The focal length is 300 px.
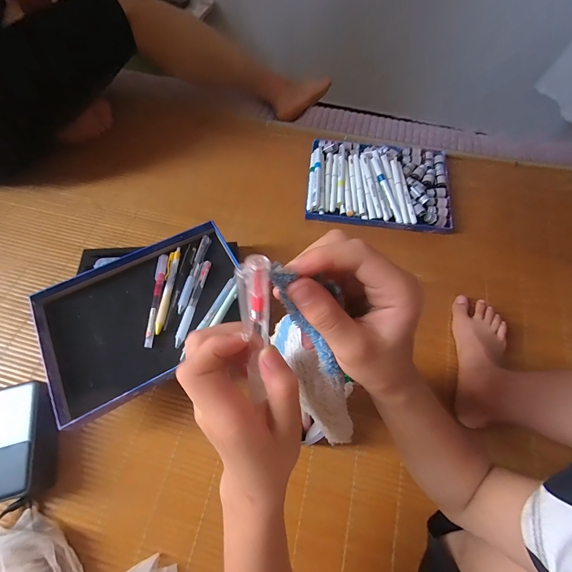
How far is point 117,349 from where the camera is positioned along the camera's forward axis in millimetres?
391

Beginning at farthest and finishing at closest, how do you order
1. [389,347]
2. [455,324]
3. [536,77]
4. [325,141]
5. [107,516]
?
1. [536,77]
2. [325,141]
3. [455,324]
4. [107,516]
5. [389,347]

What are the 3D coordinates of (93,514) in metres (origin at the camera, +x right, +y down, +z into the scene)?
(-0.238, 0.282, 0.365)

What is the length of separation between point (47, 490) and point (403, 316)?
0.494 meters

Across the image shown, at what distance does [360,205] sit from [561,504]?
1.582ft

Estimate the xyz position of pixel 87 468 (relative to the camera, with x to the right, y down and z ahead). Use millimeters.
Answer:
(-259, 237, 384)

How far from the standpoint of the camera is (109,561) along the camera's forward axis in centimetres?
34.5

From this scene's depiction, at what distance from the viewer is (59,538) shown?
0.340 metres

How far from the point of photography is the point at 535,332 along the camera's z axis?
0.468m

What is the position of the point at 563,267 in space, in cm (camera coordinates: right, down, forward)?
(47.7, -3.2, 50.7)

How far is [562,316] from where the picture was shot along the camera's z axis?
0.482 meters

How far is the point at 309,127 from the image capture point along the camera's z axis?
0.665 meters

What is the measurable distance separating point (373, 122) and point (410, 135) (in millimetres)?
91

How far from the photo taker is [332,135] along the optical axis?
0.655 meters

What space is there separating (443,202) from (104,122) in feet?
2.436

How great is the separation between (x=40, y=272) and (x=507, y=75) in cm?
143.0

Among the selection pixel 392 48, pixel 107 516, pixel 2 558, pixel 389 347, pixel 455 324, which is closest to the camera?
pixel 389 347

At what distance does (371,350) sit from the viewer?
14.2 centimetres

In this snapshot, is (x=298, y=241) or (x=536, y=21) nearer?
(x=298, y=241)

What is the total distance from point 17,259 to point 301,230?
1.646ft

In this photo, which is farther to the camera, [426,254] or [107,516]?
[426,254]

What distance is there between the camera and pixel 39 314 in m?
0.393
